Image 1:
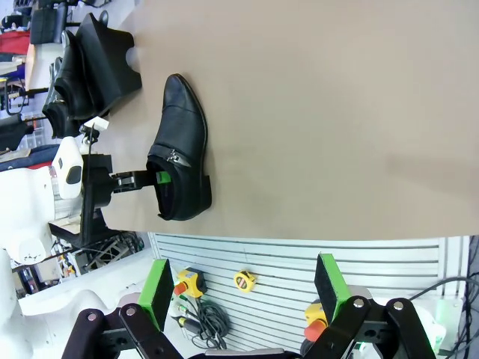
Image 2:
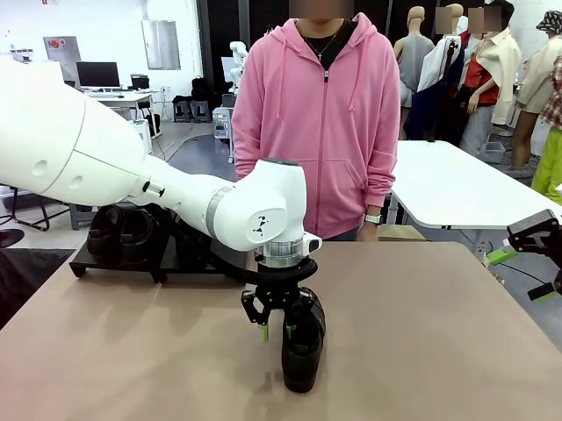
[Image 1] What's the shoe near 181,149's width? Looks like 10.5 cm.
